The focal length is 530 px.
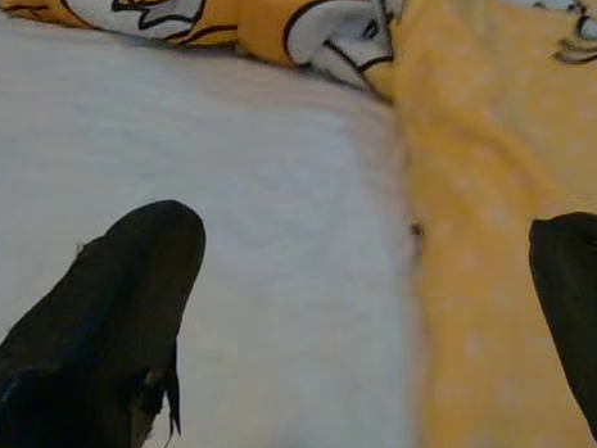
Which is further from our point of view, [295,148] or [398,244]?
[295,148]

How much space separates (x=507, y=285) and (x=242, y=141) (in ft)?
0.752

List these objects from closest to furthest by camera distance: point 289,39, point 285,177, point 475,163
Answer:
point 475,163
point 285,177
point 289,39

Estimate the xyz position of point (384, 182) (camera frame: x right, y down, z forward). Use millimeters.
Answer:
(60, -29, 364)

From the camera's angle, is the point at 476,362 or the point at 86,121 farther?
the point at 86,121

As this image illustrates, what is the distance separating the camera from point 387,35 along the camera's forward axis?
0.409 metres

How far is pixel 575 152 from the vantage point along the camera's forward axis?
276 mm

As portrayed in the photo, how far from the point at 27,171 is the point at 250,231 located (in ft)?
0.570

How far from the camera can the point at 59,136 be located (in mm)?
408

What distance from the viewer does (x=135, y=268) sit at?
74 millimetres

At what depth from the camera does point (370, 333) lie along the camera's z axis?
28.2 cm

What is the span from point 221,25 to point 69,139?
16.7 cm

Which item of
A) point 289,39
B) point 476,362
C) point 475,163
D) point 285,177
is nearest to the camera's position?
point 476,362

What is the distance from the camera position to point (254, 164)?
38.0cm

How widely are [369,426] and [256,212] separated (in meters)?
0.153

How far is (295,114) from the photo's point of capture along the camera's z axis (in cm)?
42.4

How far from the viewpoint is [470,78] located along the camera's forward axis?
31.8 centimetres

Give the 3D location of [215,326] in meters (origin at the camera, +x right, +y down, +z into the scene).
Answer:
(-0.044, 0.054, 0.283)

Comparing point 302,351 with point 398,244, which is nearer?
point 302,351

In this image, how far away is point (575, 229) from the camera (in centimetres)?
8.5

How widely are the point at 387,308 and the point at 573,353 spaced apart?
208 mm

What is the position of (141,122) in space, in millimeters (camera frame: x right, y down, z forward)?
(-126, -82, 421)

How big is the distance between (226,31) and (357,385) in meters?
0.342
